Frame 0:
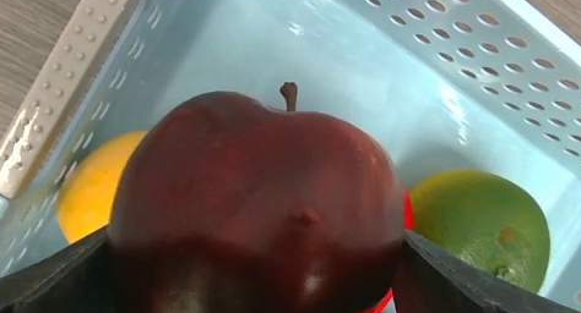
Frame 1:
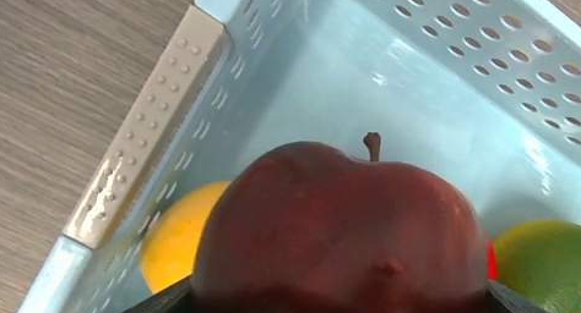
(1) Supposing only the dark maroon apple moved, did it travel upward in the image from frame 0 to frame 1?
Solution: no
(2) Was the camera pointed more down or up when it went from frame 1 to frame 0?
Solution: down
